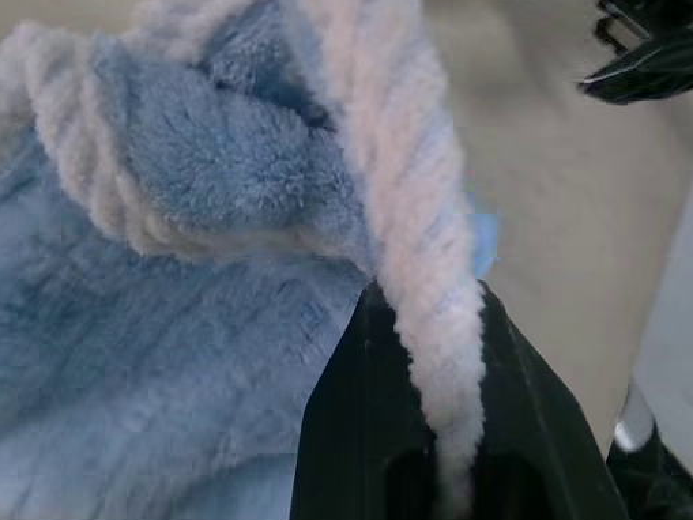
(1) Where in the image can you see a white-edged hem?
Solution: column 394, row 181
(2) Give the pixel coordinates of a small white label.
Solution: The camera can't see the small white label from here.
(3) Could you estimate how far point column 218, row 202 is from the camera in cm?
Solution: around 7.7cm
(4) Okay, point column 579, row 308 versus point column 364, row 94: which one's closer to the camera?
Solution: point column 364, row 94
